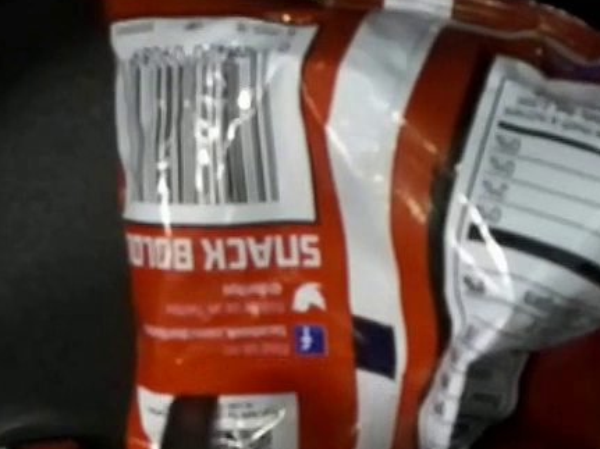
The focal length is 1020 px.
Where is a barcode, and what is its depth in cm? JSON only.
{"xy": [199, 125], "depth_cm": 16.5}
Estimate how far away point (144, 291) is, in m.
0.177
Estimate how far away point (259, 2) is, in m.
0.163
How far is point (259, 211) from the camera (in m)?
0.165
